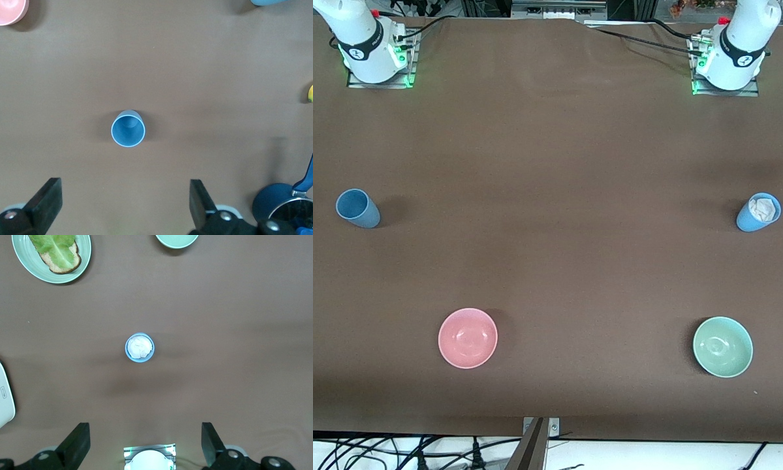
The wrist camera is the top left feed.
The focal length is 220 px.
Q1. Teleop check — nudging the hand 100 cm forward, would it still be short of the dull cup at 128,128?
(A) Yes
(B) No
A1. (B) No

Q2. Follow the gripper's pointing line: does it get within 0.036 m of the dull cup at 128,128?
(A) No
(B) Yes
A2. (A) No

